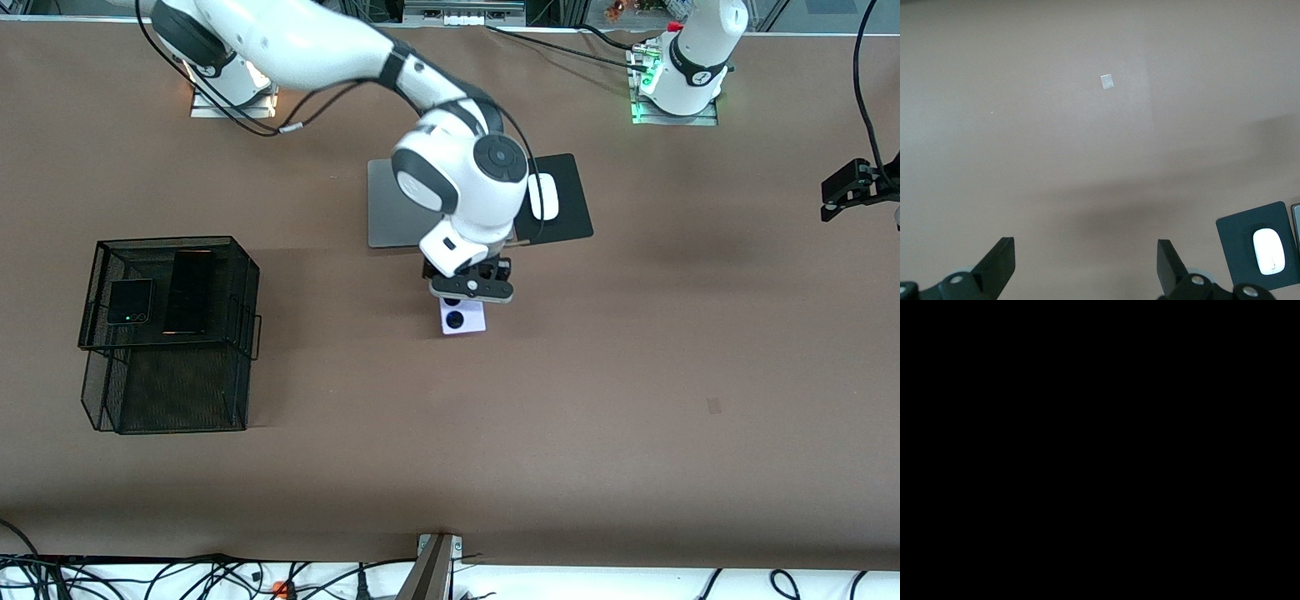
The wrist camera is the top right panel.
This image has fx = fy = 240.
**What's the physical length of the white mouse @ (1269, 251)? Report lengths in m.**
approx. 0.108 m

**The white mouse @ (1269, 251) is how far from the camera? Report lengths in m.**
approx. 0.546 m

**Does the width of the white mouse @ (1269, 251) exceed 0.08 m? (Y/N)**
N

